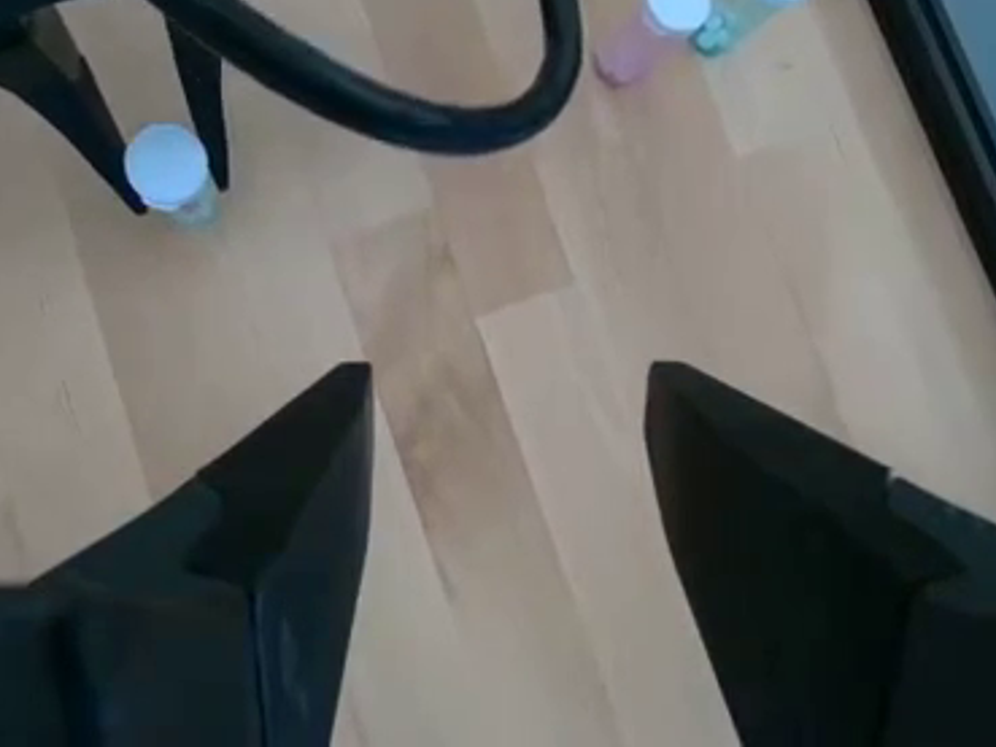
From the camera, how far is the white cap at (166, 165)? About 28.1 cm.
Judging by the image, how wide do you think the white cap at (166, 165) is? About 2.5 cm.
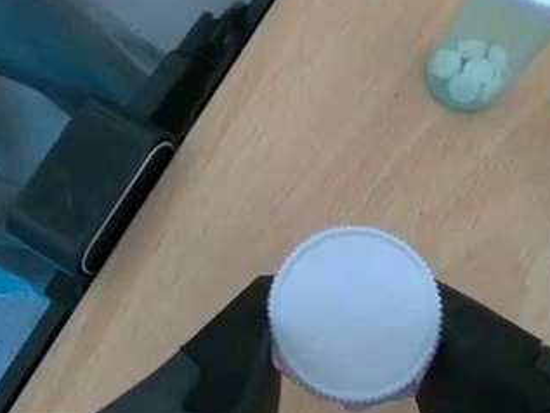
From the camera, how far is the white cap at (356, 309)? About 8.4 cm.
